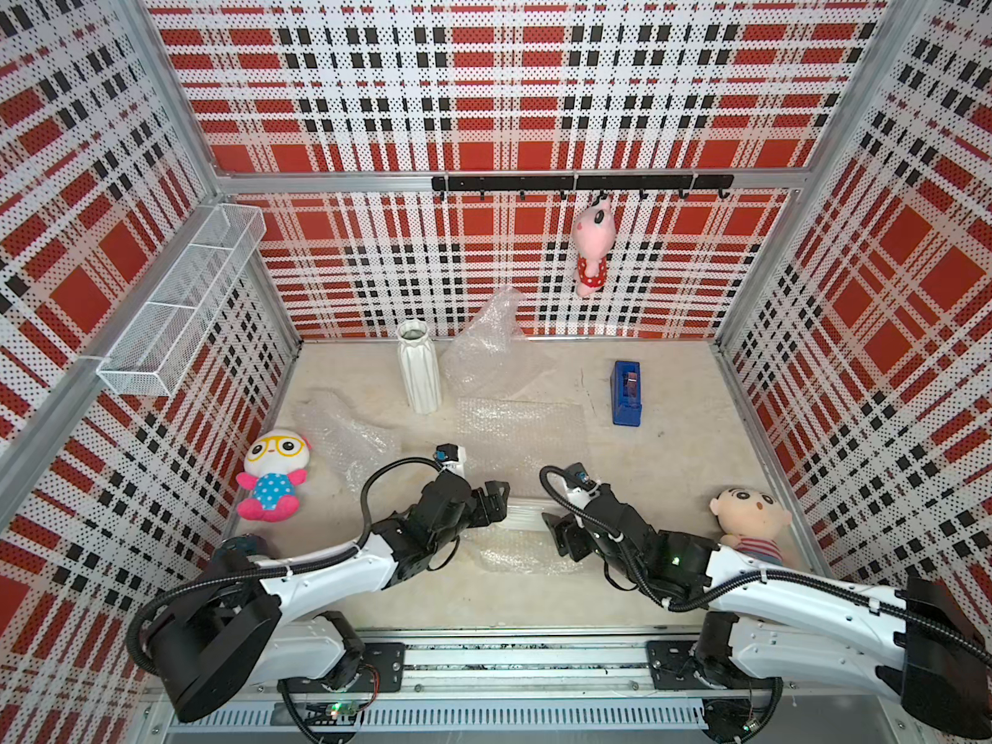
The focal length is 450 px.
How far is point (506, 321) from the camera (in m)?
1.184
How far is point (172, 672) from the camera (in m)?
0.417
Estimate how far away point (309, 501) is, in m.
0.955
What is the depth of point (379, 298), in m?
1.181
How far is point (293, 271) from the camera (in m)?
1.100
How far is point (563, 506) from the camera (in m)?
0.564
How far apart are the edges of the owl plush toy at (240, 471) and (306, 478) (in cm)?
14.0
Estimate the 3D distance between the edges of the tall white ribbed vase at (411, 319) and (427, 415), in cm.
23.9
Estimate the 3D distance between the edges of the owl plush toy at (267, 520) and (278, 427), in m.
0.192
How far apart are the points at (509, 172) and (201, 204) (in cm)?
60.9
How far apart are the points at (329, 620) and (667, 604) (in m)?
0.469
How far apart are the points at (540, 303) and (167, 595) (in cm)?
100.1
